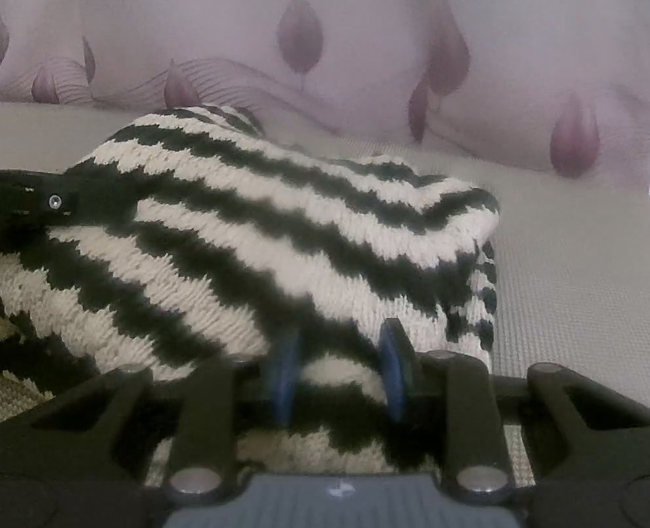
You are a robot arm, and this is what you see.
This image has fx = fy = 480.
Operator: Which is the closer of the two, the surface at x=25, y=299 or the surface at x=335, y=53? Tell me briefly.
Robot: The surface at x=25, y=299 sits closer.
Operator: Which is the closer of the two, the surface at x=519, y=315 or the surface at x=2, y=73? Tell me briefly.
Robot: The surface at x=519, y=315 sits closer.
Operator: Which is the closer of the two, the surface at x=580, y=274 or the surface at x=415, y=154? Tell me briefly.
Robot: The surface at x=580, y=274 sits closer.
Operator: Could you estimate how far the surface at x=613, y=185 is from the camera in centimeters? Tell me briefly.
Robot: The surface at x=613, y=185 sits about 43.8 cm away.
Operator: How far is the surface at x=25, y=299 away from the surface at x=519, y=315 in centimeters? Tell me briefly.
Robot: I get 22.8 cm.
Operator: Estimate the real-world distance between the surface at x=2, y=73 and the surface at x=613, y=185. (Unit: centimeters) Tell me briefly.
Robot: Estimated: 85.0 cm.
